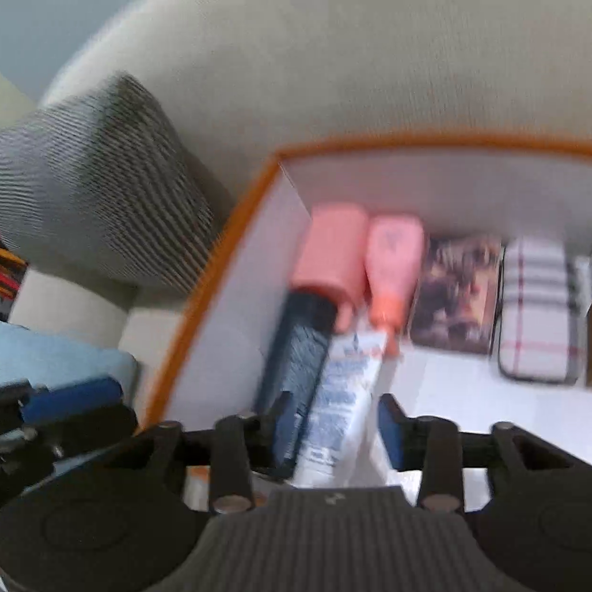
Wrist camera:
Would the centre of the photo get closer to the grey striped cushion located at (91, 184) if the grey striped cushion located at (91, 184) were nudged slightly leftward?
no

Suppose a sheet of paper hides the photo's right half. Would most of the bottle located at (397, 238) be hidden?
yes

